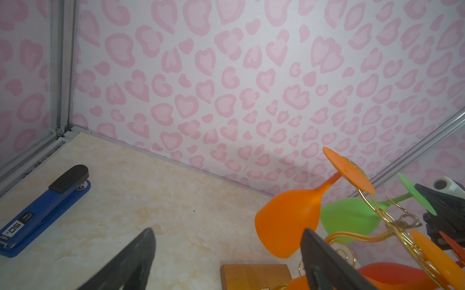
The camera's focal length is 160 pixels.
Q: In which direction and by how much should the end effector translate sideways to align with the blue stapler seen at 45,210? Measure in cm.
A: left 30.7
Q: What distance along the pointing axis separates the jaws from the blue stapler seen at 45,210? Measure in cm. Number only.
A: 13.5
